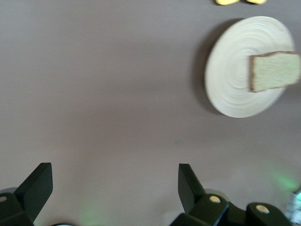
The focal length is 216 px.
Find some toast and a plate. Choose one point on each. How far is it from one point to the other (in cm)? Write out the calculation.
Toast: pixel (275, 70), depth ≈ 64.3 cm
Plate: pixel (231, 70), depth ≈ 64.5 cm
Offset across the image ≈ 13.1 cm
Depth offset = 64.5 - 64.3 = 0.2 cm
Total distance = sqrt(offset across the image^2 + depth offset^2) = sqrt(13.1^2 + 0.2^2) = 13.1 cm
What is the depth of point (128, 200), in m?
0.713
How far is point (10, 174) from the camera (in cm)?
58.9
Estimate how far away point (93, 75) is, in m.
0.564
